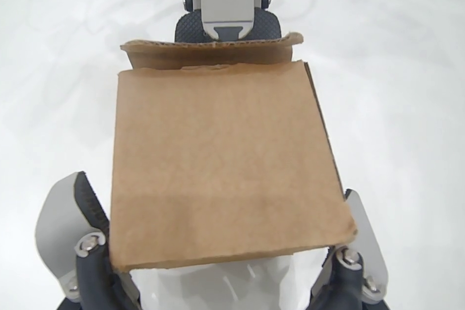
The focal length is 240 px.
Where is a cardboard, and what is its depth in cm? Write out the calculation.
Pixel: (225, 169)
Edge pixels: (113, 156), (328, 142)
Size in pixels = sqrt((328 - 113)^2 + (156 - 142)^2) = 215 px
True size ≈ 8.2 cm
Distance from the camera = focal length * true size / size in pixels = 240 * 8.2 / 215 = 9.2 cm
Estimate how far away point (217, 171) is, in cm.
8.3
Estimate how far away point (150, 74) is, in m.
0.099
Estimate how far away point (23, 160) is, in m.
0.172
